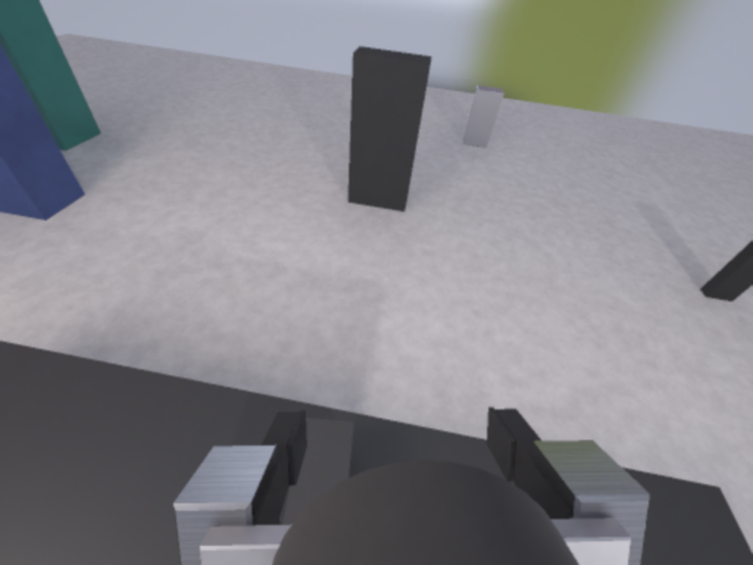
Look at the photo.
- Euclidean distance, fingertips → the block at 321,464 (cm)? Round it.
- 29 centimetres.
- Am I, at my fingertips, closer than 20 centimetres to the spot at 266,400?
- Nope.
